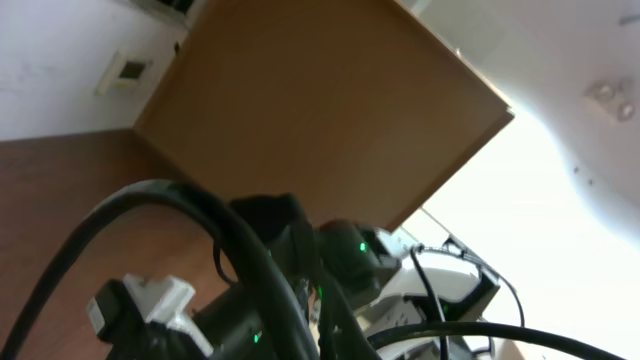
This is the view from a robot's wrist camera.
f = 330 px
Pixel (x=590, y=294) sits 259.4 centimetres from the camera.
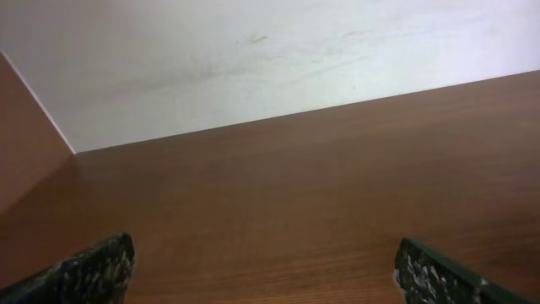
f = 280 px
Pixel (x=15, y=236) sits 42.7 centimetres from the camera.
